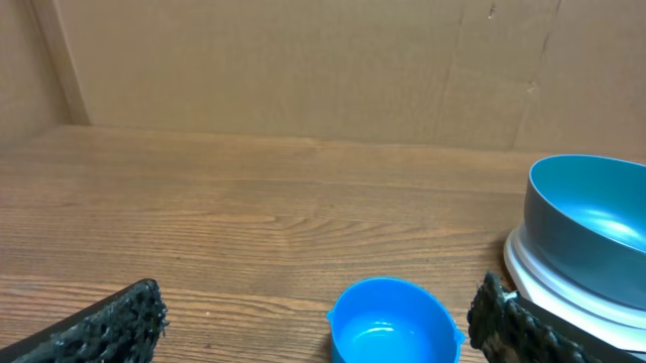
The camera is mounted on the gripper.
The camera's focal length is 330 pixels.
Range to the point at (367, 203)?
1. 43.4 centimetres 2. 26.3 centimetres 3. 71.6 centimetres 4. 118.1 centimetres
1
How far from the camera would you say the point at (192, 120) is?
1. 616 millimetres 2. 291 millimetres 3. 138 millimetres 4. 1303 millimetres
1
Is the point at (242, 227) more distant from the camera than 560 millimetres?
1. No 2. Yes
1
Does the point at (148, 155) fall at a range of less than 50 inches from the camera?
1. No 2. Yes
2
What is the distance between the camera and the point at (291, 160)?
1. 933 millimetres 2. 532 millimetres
2
